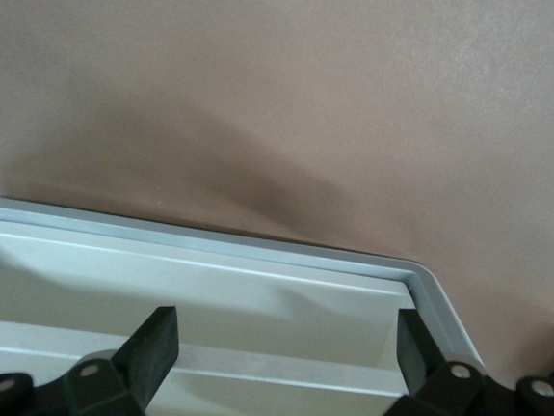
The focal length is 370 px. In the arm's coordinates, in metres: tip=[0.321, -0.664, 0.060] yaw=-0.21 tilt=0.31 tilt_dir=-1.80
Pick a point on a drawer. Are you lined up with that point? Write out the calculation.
Drawer: at (241, 275)
Going straight down, the gripper lands at: (287, 329)
Offset right in the image ~ -0.028 m
Offset up in the image ~ -0.001 m
Image right, in the arm's axes = (cos(yaw), sin(yaw)) = (cos(-0.21), sin(-0.21)) = (0.978, -0.208)
Image up, in the arm's axes = (-sin(yaw), cos(yaw)) = (0.208, 0.978)
Move = offset right * image right + offset up * image up = -0.028 * (0.978, -0.208) + (-0.001) * (0.208, 0.978) = (-0.028, 0.005) m
New position = tip + move = (0.321, -0.664) + (-0.028, 0.005) = (0.293, -0.659) m
Distance to move = sqrt((-0.028)**2 + 0.005**2) = 0.028 m
Lined up (within 0.02 m)? 0.028 >= 0.02, so no
